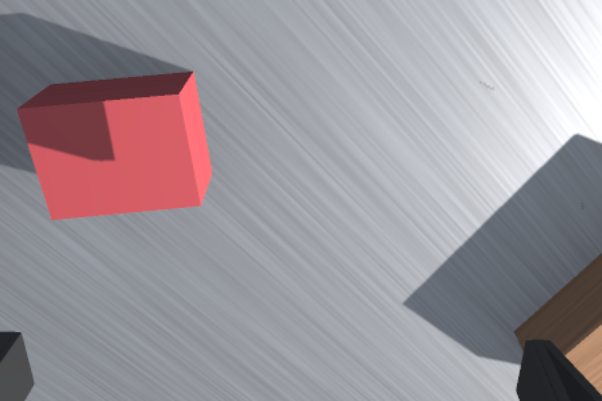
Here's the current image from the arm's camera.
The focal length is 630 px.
**Question:** Next target the block at (118,145): what gripper-frame move gets the fingertips there?
1. left: 1.6 inches, up: 1.1 inches and forward: 1.9 inches 2. right: 1.6 inches, up: 1.1 inches and forward: 1.9 inches 3. right: 1.6 inches, down: 1.1 inches and forward: 1.9 inches 4. left: 1.6 inches, down: 1.1 inches and forward: 1.9 inches
**Answer:** 1

**Question:** What's the distance between the gripper's fingertips and the surface at (217,201)?
1. 2.9 inches 2. 1.6 inches
**Answer:** 1

**Question:** Depth of the surface at (174,47) from the viewer?
1. 6.6 inches 2. 3.3 inches
**Answer:** 1

**Question:** Lateral offset direction of the surface at (174,47) relative to the TCP: left or right?
1. right 2. left
**Answer:** 2

**Question:** Using the camera on the wrist, should the hand be nudged up or down to point right at the surface at (174,47)?
1. down 2. up
**Answer:** 2

